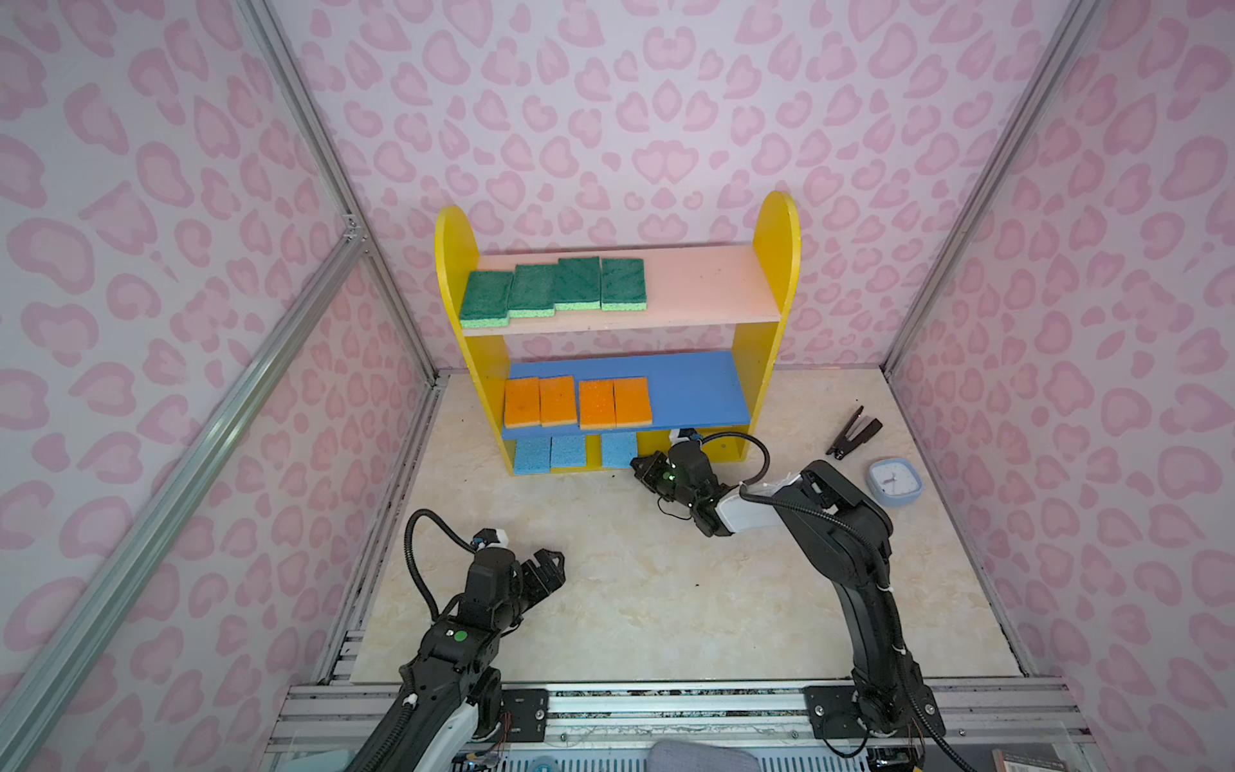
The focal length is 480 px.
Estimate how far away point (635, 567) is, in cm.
90.5
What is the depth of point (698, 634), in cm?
83.2
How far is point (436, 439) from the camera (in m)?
1.111
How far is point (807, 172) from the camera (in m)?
0.902
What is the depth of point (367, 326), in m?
1.010
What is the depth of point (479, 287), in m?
0.755
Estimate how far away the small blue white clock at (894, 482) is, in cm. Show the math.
Actual span ≈ 9.9 cm
Edge pixels: (894, 458), (894, 506)
Span in pixels = 506 − 458 = 48 px
Depth = focal length × actual span ÷ span in pixels = 480 × 9.9 ÷ 48 = 99.0 cm
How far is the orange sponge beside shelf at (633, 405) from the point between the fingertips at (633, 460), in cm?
12.4
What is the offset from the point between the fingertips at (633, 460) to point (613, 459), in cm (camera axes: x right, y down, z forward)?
-4.0, -0.2, -0.8
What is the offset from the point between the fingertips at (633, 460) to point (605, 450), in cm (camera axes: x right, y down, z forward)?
-5.7, -2.1, -0.6
